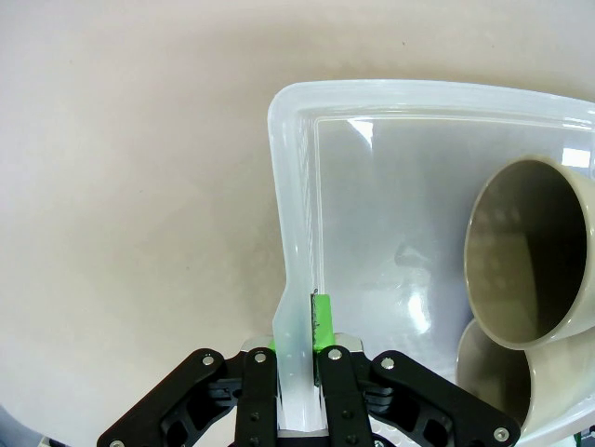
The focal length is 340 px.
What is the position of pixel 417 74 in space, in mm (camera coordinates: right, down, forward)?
(60, -76, 149)

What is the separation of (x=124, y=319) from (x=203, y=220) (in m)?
0.104

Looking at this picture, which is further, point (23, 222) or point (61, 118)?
point (23, 222)

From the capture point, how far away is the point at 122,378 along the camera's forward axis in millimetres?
239

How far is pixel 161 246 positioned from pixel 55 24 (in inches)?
6.13

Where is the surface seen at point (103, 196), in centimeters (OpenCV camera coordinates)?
(-11.5, -1.9, 17.7)

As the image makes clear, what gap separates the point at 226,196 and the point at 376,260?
0.090 m

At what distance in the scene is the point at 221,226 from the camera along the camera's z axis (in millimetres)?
183

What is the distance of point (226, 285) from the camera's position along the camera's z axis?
0.198 m

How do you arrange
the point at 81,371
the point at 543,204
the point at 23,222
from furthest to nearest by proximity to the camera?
the point at 81,371 → the point at 23,222 → the point at 543,204

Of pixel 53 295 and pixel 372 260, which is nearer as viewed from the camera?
pixel 372 260

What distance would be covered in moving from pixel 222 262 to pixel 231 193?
0.138 feet

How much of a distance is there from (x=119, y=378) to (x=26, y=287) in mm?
110

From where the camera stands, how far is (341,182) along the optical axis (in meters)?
0.168

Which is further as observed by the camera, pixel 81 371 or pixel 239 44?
pixel 81 371

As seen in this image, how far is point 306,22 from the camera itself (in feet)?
0.463

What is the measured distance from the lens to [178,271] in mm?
195

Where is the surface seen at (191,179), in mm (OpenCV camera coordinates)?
(-56, -26, 173)

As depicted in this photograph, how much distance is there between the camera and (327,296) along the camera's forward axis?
13.6 centimetres

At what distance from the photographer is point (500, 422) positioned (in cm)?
6.8

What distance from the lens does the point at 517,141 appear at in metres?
0.156

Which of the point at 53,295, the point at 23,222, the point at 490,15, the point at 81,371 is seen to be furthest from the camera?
the point at 81,371
